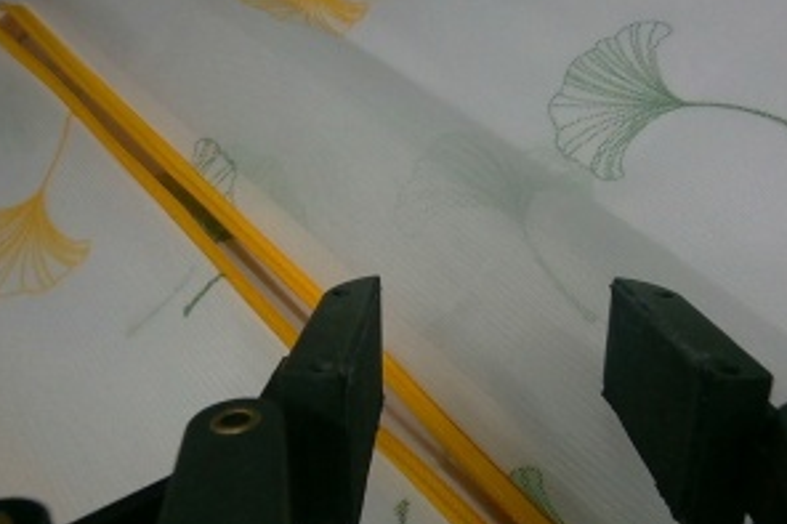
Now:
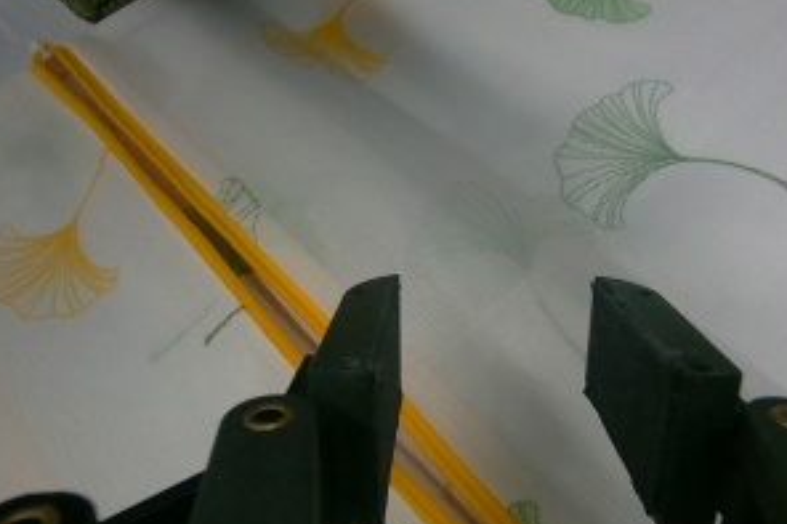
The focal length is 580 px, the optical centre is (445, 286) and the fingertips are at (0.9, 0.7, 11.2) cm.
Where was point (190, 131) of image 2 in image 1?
[159, 92]
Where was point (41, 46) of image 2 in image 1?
out of view
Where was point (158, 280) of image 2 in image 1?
[133, 250]
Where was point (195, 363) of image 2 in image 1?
[174, 335]
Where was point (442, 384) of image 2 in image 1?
[436, 347]
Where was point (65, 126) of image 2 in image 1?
[25, 91]
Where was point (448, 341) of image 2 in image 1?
[440, 301]
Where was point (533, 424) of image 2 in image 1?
[534, 386]
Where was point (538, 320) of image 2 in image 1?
[536, 277]
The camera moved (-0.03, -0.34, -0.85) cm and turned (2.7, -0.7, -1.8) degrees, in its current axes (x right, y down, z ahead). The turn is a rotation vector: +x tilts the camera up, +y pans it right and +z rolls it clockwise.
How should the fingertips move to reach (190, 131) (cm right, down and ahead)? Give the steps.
Same point in image 1: (159, 92)
Lens distortion: small
With the camera's turn undone = (159, 92) rotated by (-2.7, 0.7, 1.8) degrees = (178, 114)
Parallax in y = 114 - 131 = -17 px
Pixels from centre = 114 - 286 = -172 px
Depth = (focal length * move down - pixels from centre * move ahead) / parallax = (580 * (-0.34) - (-172) * (-0.85)) / (-17) = (-197.2 - 146.2) / (-17) = -343.4 / (-17) = 20.2 cm
Right of the camera = (x - centre x) * depth / focal length = (190 - 445) * 20.2 / 580 = -8.9 cm
Down from the camera = (y - centre y) * depth / focal length = (131 - 286) * 20.2 / 580 = -5.4 cm
From the fingertips = (right, down, depth) - fingertips = (-8.9, -5.4, 20.2) - (0.9, 0.7, 11.2) = (-9.8, -6.1, 9.0) cm
Between the fingers? no
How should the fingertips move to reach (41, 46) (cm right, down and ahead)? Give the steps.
Same point in image 1: out of view, so can't triangulate
Depth by eye: about 22.4 cm
Right of the camera: about -15.8 cm
Down from the camera: about -9.4 cm
From the fingertips = (right, down, depth) - fingertips = (-15.8, -9.4, 22.4) - (0.9, 0.7, 11.2) = (-16.7, -10.1, 11.2) cm
Between the fingers? no
